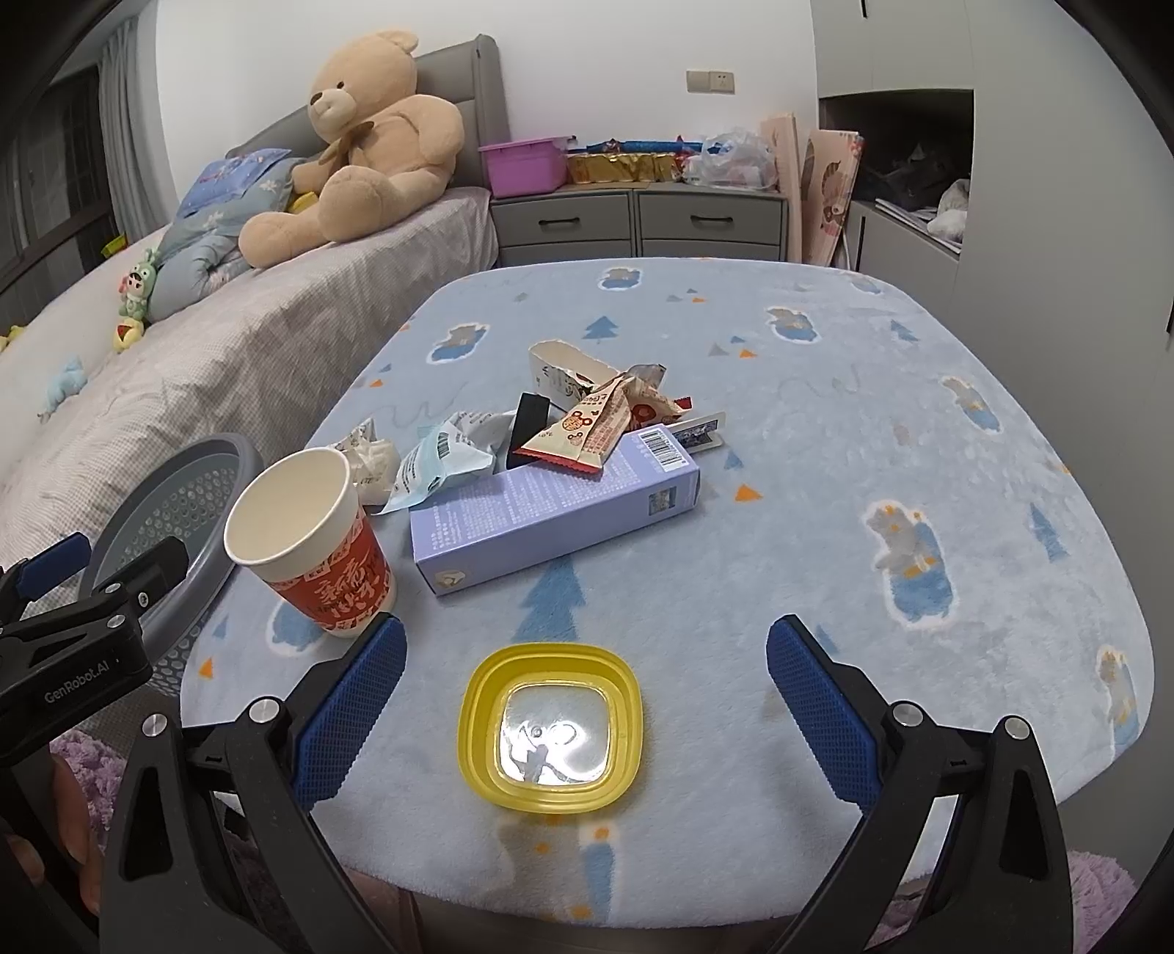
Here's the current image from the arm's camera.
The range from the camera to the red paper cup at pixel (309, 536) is 6.0 in.
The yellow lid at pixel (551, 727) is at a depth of 6.7 in.
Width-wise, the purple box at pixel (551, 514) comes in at 2.0 in.
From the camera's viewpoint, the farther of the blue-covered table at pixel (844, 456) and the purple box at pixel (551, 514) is the blue-covered table.
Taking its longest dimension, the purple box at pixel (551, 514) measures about 5.9 in.
